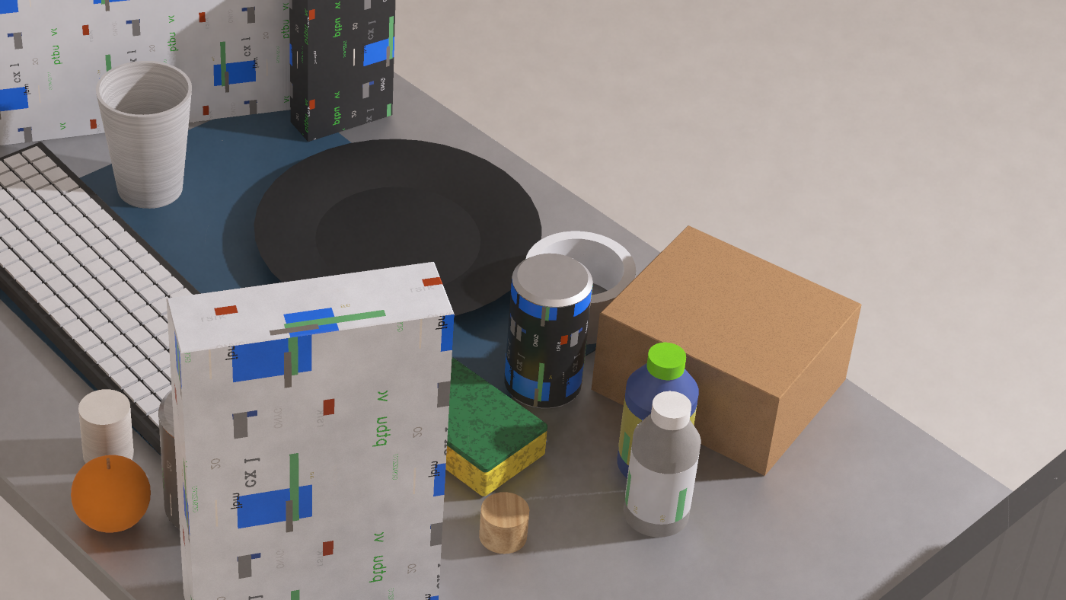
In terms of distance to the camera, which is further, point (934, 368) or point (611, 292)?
point (934, 368)

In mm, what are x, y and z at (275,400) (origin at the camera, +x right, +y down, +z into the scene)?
(-175, 69, 1519)

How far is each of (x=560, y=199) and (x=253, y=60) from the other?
32.1 cm

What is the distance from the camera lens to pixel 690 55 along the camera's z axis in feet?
12.038

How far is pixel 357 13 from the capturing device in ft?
6.790

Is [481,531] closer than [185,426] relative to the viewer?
No

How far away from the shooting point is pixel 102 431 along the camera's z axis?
1764 millimetres

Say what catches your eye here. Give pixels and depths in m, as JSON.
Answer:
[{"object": "bottle", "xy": [662, 467], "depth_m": 1.729}, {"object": "can", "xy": [547, 330], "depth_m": 1.817}]

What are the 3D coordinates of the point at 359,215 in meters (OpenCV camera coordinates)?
(-0.159, -0.077, 2.050)

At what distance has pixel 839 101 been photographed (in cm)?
359.8

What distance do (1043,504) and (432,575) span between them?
0.459 meters

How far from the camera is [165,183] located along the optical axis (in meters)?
2.029

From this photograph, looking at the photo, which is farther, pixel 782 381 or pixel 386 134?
pixel 386 134

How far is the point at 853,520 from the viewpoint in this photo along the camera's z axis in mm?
1808

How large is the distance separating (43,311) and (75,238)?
0.096m

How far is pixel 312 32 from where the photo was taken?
2053mm

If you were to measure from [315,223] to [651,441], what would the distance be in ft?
1.510

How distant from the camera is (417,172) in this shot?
6.872ft
